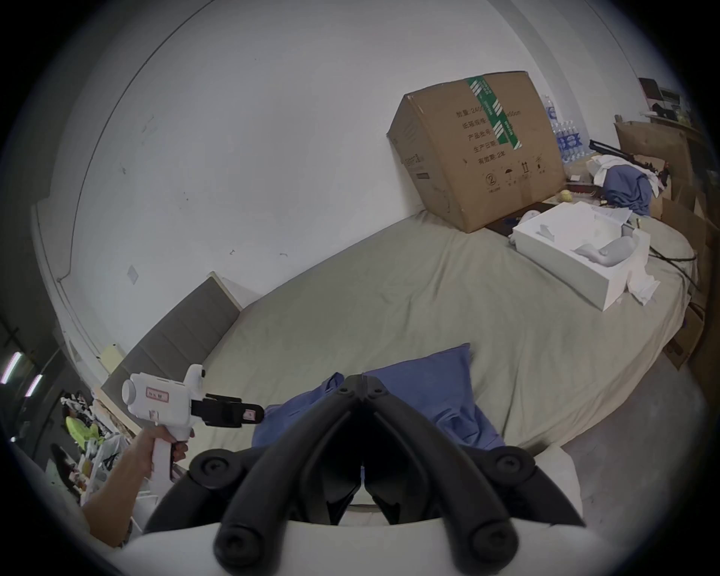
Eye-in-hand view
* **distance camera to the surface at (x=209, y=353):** 107.5 centimetres.
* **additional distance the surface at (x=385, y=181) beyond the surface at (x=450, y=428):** 93.4 centimetres.
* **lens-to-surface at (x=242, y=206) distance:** 119.3 centimetres.
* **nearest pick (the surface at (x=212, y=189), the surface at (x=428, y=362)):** The surface at (x=428, y=362).
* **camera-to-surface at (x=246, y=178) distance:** 110.7 centimetres.
